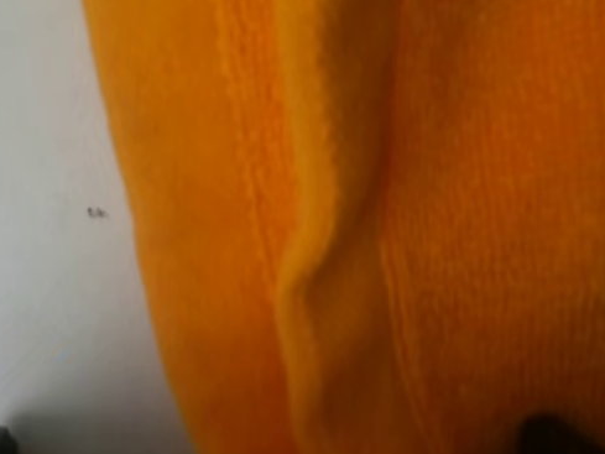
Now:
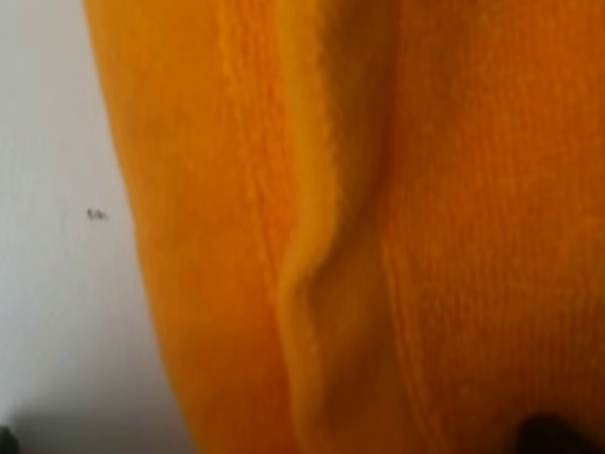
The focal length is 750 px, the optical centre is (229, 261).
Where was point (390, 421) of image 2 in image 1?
[391, 415]
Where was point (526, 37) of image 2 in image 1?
[521, 37]
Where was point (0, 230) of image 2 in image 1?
[8, 231]
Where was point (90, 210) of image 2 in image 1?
[91, 209]
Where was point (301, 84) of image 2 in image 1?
[300, 85]
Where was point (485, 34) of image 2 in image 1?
[481, 34]
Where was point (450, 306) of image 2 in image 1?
[450, 301]
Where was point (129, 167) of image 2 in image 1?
[133, 167]
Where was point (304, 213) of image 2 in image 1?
[305, 211]
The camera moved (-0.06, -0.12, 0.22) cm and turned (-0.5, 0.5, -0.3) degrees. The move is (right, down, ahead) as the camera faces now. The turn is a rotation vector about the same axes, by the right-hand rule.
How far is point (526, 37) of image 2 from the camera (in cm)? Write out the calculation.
In image 1: (521, 37)
Lens distortion: small
Corrected for the turn = (521, 37) rotated by (0.5, -0.5, 0.3) degrees = (515, 32)
Disparity in x = 515 - 526 = -11 px
Pixels from centre = 515 - 229 = 286 px
Depth = (focal length * move right - pixels from centre * move ahead) / disparity = (750 * (-0.06) - 286 * 0.22) / (-11) = (-45 - 62.92) / (-11) = -107.92 / (-11) = 9.8 cm
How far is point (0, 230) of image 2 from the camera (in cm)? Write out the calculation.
In image 1: (8, 231)
Lens distortion: small
Corrected for the turn = (8, 231) rotated by (0.5, -0.5, 0.3) degrees = (1, 223)
Disparity in y = 223 - 230 = -7 px, too small to triangulate
Depth ≈ 12.4 cm
